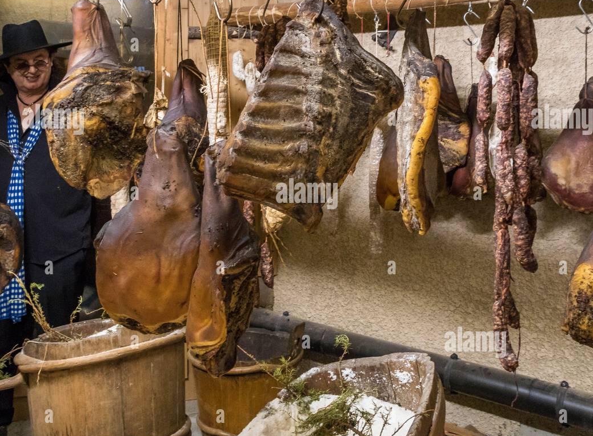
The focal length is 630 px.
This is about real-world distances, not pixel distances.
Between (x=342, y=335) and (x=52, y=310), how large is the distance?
75.7 inches

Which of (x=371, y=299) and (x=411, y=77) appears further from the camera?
(x=371, y=299)

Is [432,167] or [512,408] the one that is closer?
[432,167]

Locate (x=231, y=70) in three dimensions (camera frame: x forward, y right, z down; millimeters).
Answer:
(4458, -461, -1040)

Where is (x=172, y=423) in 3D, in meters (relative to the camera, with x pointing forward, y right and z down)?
(3.58, -0.70, 1.16)

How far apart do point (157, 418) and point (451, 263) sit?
1.88 metres

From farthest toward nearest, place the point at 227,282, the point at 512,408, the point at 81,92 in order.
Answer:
the point at 512,408, the point at 81,92, the point at 227,282

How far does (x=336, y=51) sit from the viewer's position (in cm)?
169

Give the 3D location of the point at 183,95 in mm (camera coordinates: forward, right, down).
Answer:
(2867, -511, -557)

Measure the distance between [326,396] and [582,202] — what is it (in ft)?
4.41

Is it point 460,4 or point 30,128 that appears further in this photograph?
point 30,128

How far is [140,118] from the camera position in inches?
97.1

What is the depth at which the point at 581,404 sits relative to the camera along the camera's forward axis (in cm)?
299

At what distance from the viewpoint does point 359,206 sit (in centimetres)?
425

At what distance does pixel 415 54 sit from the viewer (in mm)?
2238

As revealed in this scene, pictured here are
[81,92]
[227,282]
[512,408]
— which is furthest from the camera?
[512,408]

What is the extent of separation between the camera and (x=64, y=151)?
240 cm

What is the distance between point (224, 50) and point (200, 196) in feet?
4.44

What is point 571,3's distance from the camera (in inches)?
119

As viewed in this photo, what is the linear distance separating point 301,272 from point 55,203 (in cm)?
178

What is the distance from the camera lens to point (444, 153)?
303 centimetres

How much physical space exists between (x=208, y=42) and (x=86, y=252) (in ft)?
6.42

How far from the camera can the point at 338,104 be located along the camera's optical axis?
5.49 ft
